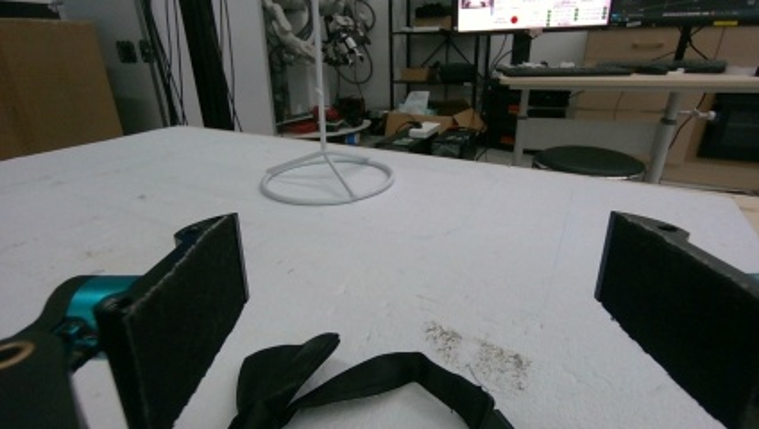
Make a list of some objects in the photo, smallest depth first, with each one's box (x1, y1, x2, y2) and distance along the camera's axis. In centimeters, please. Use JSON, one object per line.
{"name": "black fabric strap", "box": [231, 334, 514, 429], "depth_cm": 15.5}
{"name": "white desk", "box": [0, 129, 759, 429], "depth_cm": 24.0}
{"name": "black round stool", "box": [532, 147, 644, 181], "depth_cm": 117.2}
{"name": "white desk", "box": [499, 73, 759, 182], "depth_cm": 119.8}
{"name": "black keyboard", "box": [598, 59, 727, 73], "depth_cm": 139.4}
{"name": "black keyboard", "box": [496, 66, 632, 77], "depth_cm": 144.7}
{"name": "large cardboard box", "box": [0, 20, 122, 159], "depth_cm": 166.2}
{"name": "large cardboard box", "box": [385, 100, 483, 136], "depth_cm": 272.4}

